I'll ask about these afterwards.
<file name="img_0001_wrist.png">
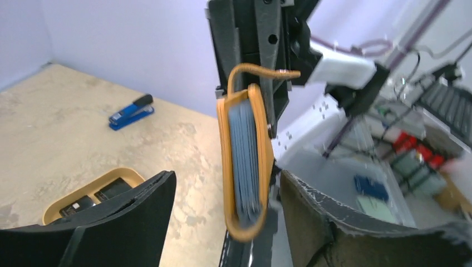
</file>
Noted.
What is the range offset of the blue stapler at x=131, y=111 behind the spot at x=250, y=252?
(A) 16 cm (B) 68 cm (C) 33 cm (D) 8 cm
A
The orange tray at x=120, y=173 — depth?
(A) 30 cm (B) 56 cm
B
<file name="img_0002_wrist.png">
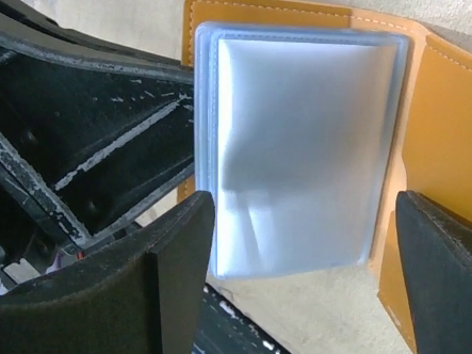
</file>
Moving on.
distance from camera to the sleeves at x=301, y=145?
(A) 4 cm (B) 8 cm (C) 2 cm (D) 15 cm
D
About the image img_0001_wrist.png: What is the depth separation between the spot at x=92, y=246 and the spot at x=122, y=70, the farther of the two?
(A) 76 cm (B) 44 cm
A
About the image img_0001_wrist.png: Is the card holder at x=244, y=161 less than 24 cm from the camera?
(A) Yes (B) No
A
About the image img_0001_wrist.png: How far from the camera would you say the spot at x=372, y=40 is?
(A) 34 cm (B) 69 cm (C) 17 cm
B
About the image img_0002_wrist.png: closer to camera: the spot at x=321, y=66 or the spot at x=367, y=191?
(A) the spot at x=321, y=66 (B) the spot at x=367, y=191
A
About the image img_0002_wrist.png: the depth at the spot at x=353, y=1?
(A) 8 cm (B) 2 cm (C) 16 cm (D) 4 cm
C
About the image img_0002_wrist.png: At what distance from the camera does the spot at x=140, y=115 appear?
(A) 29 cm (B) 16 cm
B
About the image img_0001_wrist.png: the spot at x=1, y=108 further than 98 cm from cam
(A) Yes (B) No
B
